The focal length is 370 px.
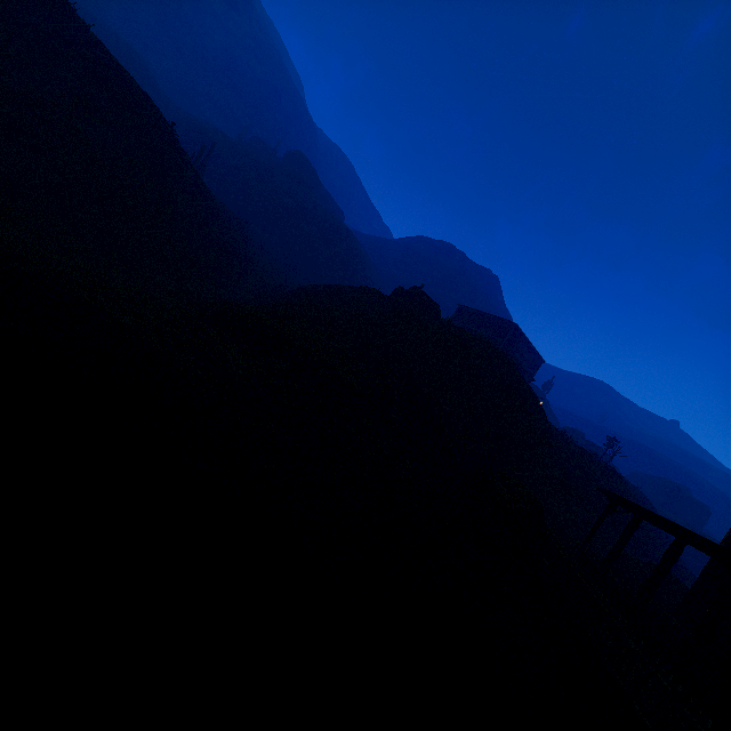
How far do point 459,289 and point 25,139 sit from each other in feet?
230

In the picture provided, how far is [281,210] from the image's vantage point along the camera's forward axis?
176 feet

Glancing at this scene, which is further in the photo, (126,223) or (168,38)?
(168,38)

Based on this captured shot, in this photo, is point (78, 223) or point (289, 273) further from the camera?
point (289, 273)

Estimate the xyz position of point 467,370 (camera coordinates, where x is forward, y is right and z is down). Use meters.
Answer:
(22.45, 6.28, 0.32)

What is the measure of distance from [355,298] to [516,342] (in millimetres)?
22289

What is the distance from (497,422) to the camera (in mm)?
20953

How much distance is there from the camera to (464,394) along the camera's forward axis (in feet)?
69.5

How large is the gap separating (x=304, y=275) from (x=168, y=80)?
49.5 metres

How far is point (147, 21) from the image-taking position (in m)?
66.8

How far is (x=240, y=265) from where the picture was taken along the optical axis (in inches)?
1299

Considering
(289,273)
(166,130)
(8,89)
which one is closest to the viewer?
(8,89)

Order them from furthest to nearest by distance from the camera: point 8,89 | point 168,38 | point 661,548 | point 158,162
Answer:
point 168,38 > point 661,548 > point 158,162 > point 8,89

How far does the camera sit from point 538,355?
44.3 meters

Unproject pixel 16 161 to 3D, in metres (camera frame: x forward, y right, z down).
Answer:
(17.11, -16.33, -9.54)

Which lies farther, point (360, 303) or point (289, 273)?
point (289, 273)

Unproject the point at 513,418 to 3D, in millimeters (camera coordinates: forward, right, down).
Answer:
(21562, 8726, 3133)

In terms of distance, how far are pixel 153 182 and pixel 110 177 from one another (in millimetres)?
3024

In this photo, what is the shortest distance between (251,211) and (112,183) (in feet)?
107

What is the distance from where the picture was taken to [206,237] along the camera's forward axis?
27172 millimetres

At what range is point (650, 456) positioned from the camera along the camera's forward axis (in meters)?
78.9

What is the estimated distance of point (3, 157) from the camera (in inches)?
661

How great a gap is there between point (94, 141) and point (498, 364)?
26.6 meters
